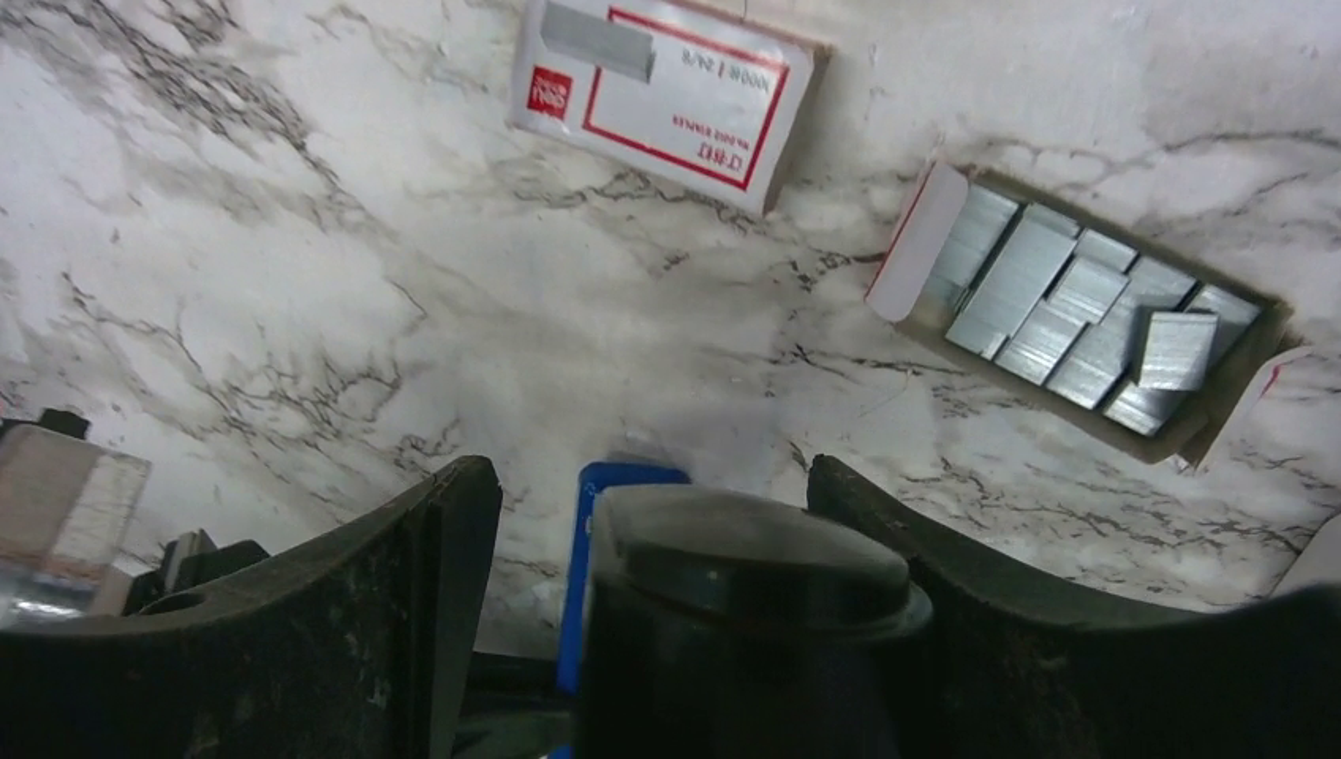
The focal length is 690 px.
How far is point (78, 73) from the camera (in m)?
0.22
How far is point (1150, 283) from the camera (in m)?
0.14
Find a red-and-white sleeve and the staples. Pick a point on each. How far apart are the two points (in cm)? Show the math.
Red-and-white sleeve: pixel (666, 98), depth ≈ 15.2 cm
Staples: pixel (1084, 310), depth ≈ 14.7 cm
Gap across the image ≈ 10.2 cm
Depth gap = 15.2 - 14.7 = 0.5 cm
Straight-line distance = √(gap across the image² + depth gap²) = √(10.2² + 0.5²) = 10.2 cm
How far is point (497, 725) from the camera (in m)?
0.21
